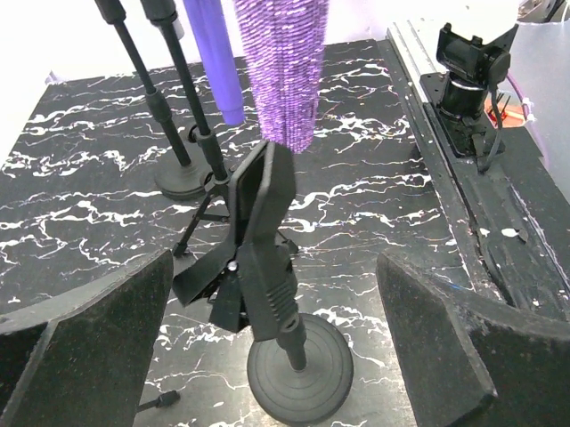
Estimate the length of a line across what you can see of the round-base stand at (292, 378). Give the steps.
Physical span ≈ 10.7 cm
Edges: (257, 400), (347, 346)
Apparent span = sqrt((347 - 257)^2 + (400 - 346)^2) = 105 px
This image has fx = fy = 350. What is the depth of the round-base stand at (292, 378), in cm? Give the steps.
Distance from the camera = focal length * physical span / apparent span = 350 * 10.7 / 105 = 35.7 cm
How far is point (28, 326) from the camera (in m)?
0.068
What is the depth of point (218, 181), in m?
0.397
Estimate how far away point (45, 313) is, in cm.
7.9
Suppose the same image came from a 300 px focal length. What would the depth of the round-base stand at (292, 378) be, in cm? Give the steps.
Distance from the camera = focal length * physical span / apparent span = 300 * 10.7 / 105 = 30.6 cm
